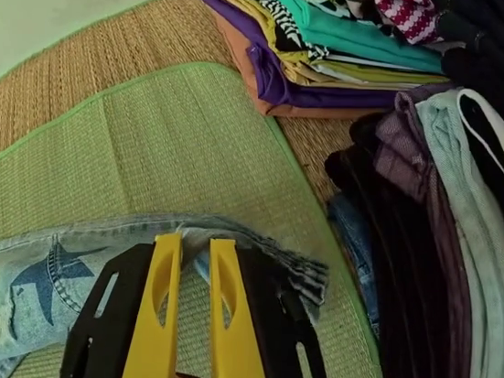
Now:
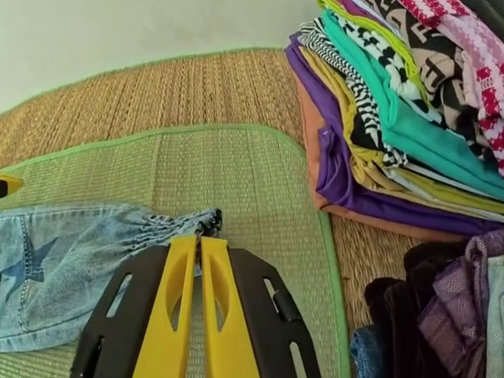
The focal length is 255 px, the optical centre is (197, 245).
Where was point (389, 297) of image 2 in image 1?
[345, 159]
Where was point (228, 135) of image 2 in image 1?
[164, 79]
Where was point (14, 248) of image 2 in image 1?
moved
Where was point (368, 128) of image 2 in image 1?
[288, 34]
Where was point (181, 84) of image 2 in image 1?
[104, 46]
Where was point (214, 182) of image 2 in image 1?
[166, 123]
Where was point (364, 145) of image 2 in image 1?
[289, 49]
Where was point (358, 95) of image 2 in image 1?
[273, 10]
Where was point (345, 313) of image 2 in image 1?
[314, 194]
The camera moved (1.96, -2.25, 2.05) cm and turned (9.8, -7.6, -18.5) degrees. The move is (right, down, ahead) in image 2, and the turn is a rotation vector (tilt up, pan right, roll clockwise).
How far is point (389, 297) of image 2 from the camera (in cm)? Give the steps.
Same point in image 1: (345, 159)
Lens distortion: too large to triangulate
Depth by eye ~ 10.5 cm
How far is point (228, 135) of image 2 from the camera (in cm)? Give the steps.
Same point in image 1: (164, 79)
Lens distortion: too large to triangulate
Depth by eye ~ 25.9 cm
